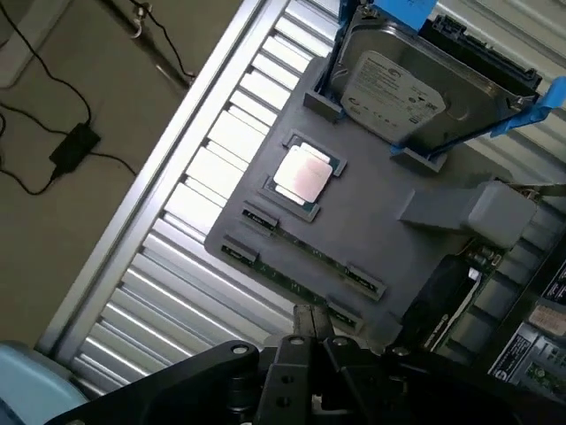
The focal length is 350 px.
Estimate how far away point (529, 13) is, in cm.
32.1
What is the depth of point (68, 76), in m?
1.175
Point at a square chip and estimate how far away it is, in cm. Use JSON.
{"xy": [306, 173], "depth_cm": 30.5}
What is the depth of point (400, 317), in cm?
31.8
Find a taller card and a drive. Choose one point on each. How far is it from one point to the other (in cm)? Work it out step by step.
Taller card: pixel (446, 301), depth ≈ 25.2 cm
Drive: pixel (398, 83), depth ≈ 21.1 cm
Gap in the image plane ≈ 15.1 cm
Depth gap = 25.2 - 21.1 = 4.1 cm
Distance = √(gap in the image plane² + depth gap²) = √(15.1² + 4.1²) = 15.6 cm
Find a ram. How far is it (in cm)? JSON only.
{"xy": [306, 249], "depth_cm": 31.8}
